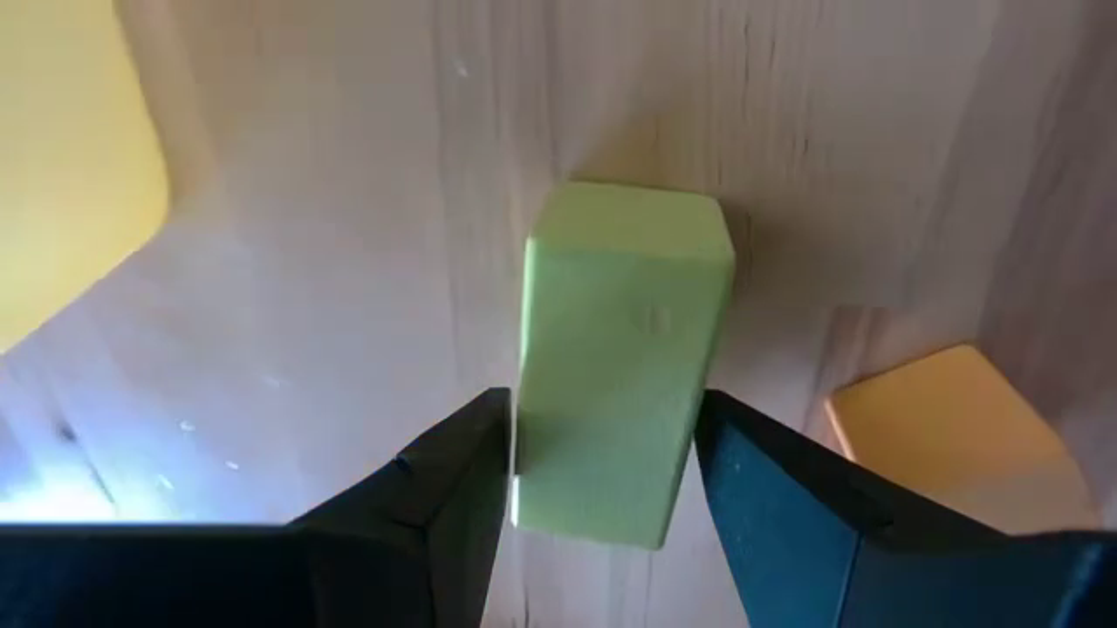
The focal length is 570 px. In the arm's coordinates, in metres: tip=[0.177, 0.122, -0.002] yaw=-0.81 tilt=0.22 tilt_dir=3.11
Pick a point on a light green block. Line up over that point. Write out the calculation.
Light green block: pixel (622, 356)
Where the gripper would land: (614, 417)
Error right in the picture ≈ 0.002 m
Error up in the picture ≈ 0.023 m
Picture right, in the arm's axes = (cos(yaw), sin(yaw)) = (cos(-0.81), sin(-0.81)) = (0.689, -0.724)
Picture up, in the arm's axes = (-sin(yaw), cos(yaw)) = (0.724, 0.689)
Move = error right × picture right + error up × picture up = 0.002 × (0.689, -0.724) + 0.023 × (0.724, 0.689) = (0.018, 0.014) m
New position = tip + move = (0.177, 0.122) + (0.018, 0.014) = (0.195, 0.136) m
Length of the move = √(0.018² + 0.014²) = 0.023 m
Lined up to begin with (within 0.02 m)? 0.023 ≥ 0.02, so no
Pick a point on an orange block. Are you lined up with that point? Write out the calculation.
Orange block: pixel (936, 435)
Where the gripper would land: (614, 417)
Error right in the picture ≈ 0.056 m
Error up in the picture ≈ 0.005 m (measured parallel to the ground, though from here the point appears below the landing spot)
Picture right, in the arm's axes = (cos(yaw), sin(yaw)) = (cos(-0.81), sin(-0.81)) = (0.689, -0.724)
Picture up, in the arm's axes = (-sin(yaw), cos(yaw)) = (0.724, 0.689)
Move = error right × picture right + error up × picture up = 0.056 × (0.689, -0.724) + 0.005 × (0.724, 0.689) = (0.042, -0.037) m
New position = tip + move = (0.177, 0.122) + (0.042, -0.037) = (0.219, 0.085) m
Length of the move = √(0.042² + (-0.037)²) = 0.056 m
Lined up (within 0.02 m)? 0.056 ≥ 0.02, so no
